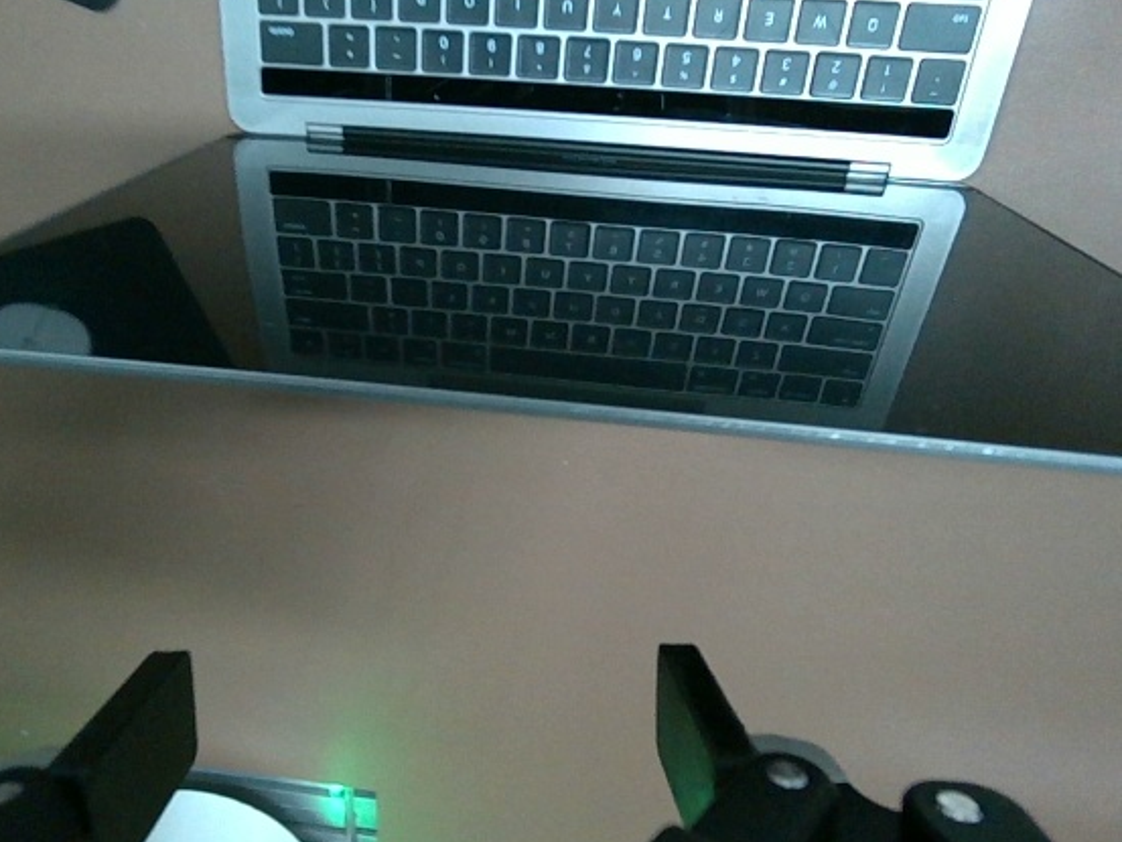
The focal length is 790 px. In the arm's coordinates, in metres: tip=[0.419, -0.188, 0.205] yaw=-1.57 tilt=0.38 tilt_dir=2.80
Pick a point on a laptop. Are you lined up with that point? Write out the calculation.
Laptop: at (601, 136)
Spot straight below the gripper: (514, 304)
Error right in the image ≈ 0.036 m
Error up in the image ≈ 0.073 m
Image right, in the arm's axes = (cos(yaw), sin(yaw)) = (cos(-1.57), sin(-1.57)) = (0.001, -1.000)
Image up, in the arm's axes = (-sin(yaw), cos(yaw)) = (1.000, 0.001)
Move = error right × image right + error up × image up = 0.036 × (0.001, -1.000) + 0.073 × (1.000, 0.001) = (0.073, -0.036) m
Target = tip + move = (0.419, -0.188) + (0.073, -0.036) = (0.492, -0.224) m
Length of the move = √(0.073² + (-0.036)²) = 0.081 m
Lined up (within 0.02 m)? 0.081 ≥ 0.02, so no
